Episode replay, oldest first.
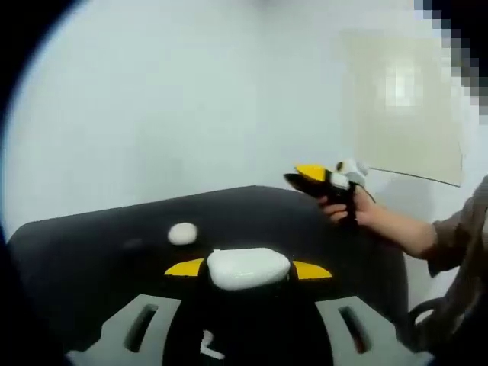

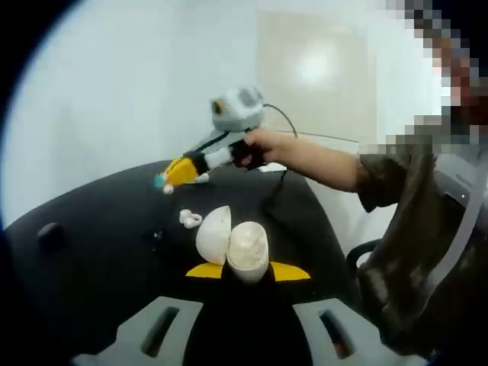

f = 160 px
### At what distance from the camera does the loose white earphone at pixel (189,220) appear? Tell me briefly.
179 mm, roughly.

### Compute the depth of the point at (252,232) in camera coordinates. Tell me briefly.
Around 104 mm.

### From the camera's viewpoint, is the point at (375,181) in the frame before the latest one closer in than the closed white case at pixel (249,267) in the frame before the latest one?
Nope.

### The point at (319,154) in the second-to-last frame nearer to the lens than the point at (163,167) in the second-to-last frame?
Nope.

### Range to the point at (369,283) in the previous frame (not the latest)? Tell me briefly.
Looks like 138 mm.

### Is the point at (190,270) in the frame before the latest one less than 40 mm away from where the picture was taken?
Nope.

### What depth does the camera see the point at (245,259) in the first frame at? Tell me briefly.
That's 107 mm.

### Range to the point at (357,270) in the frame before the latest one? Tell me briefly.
Approximately 172 mm.

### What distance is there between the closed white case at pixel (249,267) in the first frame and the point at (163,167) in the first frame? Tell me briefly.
Straight line: 519 mm.

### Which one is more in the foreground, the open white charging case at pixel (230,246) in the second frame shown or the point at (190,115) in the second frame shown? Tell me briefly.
the open white charging case at pixel (230,246) in the second frame shown

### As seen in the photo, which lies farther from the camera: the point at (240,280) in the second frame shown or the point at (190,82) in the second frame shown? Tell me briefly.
I think the point at (190,82) in the second frame shown.

